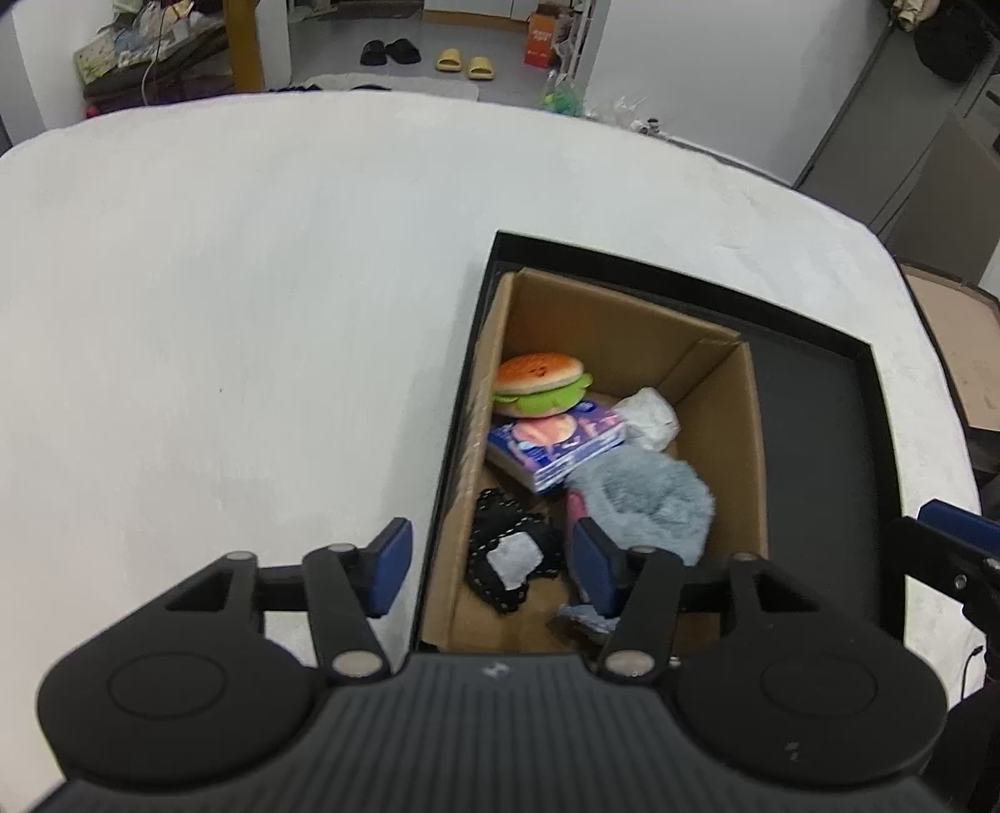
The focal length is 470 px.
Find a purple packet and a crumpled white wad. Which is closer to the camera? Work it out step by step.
Purple packet: pixel (560, 441), depth ≈ 24.9 cm
Crumpled white wad: pixel (650, 416), depth ≈ 28.1 cm
Depths: 24.9 < 28.1
Answer: purple packet
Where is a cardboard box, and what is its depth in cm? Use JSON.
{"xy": [755, 452], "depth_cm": 21.9}
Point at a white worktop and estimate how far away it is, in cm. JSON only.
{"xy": [219, 326], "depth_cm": 31.9}
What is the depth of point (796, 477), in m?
0.32
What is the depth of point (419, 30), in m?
1.70
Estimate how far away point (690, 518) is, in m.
0.22
